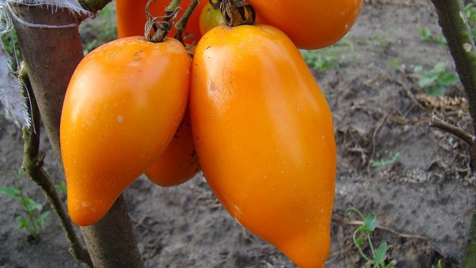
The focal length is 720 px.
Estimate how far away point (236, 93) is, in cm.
32.8
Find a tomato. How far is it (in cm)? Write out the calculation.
Location: (119, 118)
Edges: (72, 220), (165, 38)
Apparent size = sqrt((165 - 72)^2 + (220 - 38)^2) = 204 px
Physical size: about 9.3 cm
Distance from the camera = focal length * physical size / apparent size = 720 * 9.3 / 204 = 32.8 cm
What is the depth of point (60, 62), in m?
0.375
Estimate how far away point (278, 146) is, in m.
0.325
